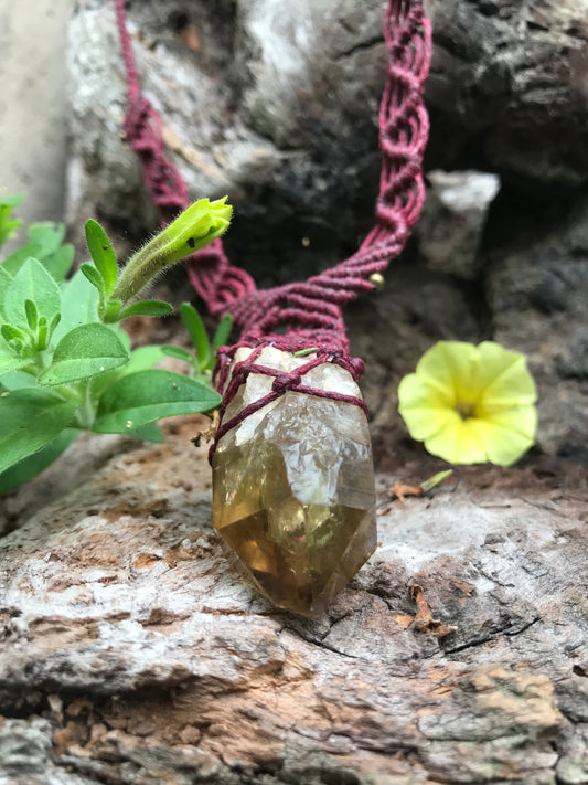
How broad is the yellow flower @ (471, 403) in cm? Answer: approx. 3 centimeters
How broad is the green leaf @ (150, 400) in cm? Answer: approx. 1 centimeter
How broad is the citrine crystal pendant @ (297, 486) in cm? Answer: approx. 3 centimeters
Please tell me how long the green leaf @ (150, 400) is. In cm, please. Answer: approx. 2 centimeters
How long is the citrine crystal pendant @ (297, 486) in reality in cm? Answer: approx. 5 centimeters
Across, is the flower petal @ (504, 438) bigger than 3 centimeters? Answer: no
